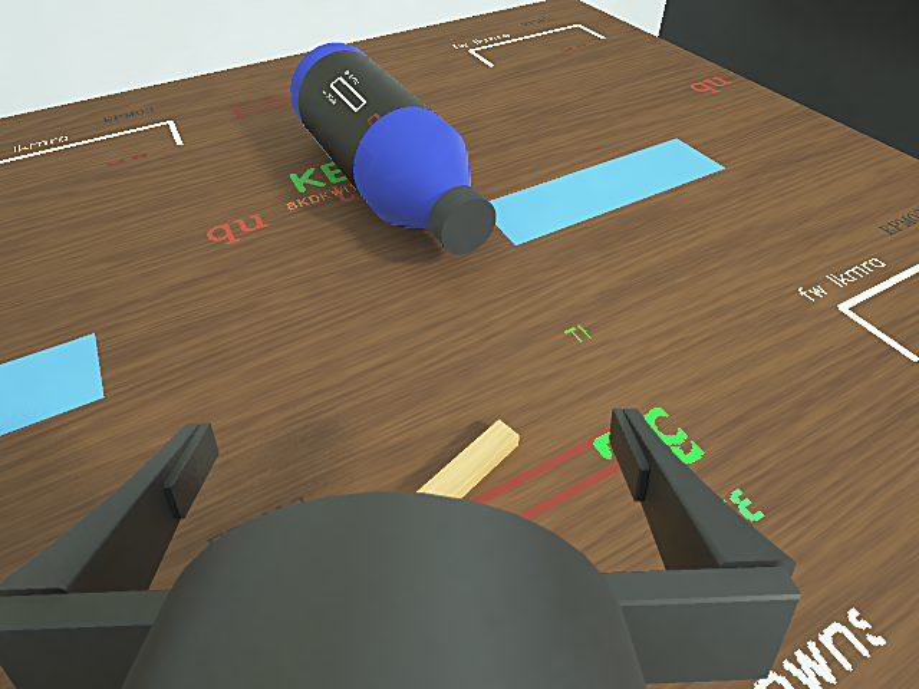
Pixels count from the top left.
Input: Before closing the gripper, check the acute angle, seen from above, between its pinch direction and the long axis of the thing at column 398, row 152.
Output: 62 deg
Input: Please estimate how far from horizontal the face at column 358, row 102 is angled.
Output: 26 deg
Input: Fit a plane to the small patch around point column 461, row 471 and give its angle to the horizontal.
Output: 0 deg
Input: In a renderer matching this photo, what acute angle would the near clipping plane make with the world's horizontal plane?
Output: 42 deg
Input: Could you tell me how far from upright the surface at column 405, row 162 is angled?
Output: 48 deg
